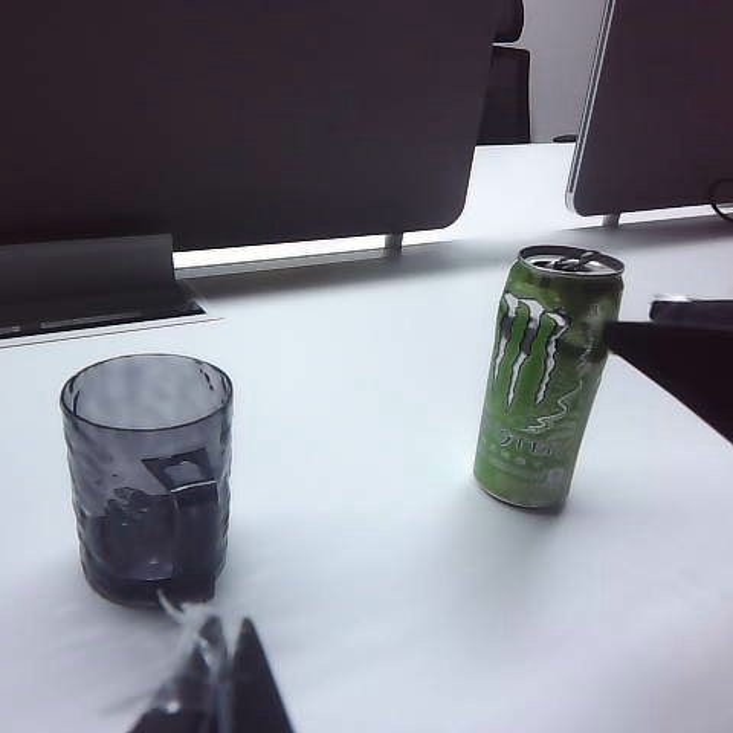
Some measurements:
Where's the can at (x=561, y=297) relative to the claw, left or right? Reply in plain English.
The side of the gripper that the can at (x=561, y=297) is on is the right.
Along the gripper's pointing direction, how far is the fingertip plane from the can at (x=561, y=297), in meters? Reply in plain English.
Moving straight along its axis, the tool tip reaches the level of the can at (x=561, y=297) after 0.25 meters.
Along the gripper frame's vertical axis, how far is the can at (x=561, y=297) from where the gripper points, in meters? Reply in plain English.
For the arm to point straight at the can at (x=561, y=297), its up/down shift in the tool frame is 0.06 meters down.
